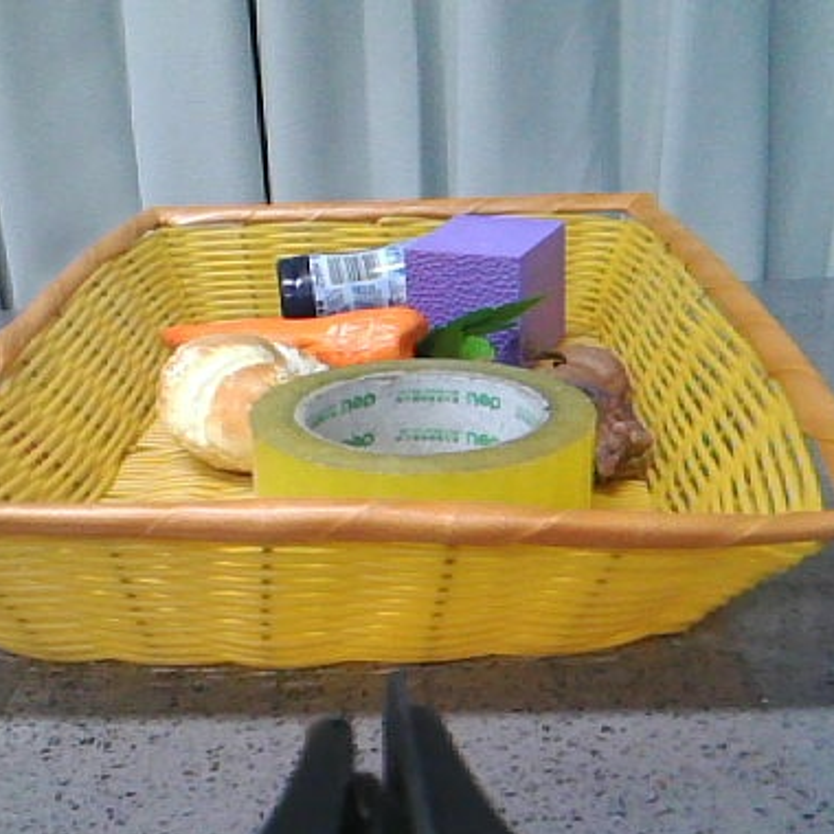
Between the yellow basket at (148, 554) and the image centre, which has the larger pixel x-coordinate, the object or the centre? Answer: The centre.
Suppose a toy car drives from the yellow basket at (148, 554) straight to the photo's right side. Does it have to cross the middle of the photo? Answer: Yes.
